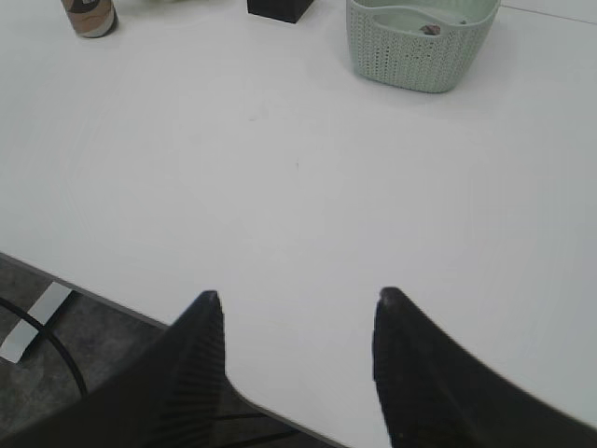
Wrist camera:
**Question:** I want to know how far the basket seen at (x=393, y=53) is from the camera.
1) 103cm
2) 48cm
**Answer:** 2

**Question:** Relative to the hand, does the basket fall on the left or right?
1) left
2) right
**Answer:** 2

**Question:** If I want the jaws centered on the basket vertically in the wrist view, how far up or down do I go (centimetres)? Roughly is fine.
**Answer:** Up: 2cm

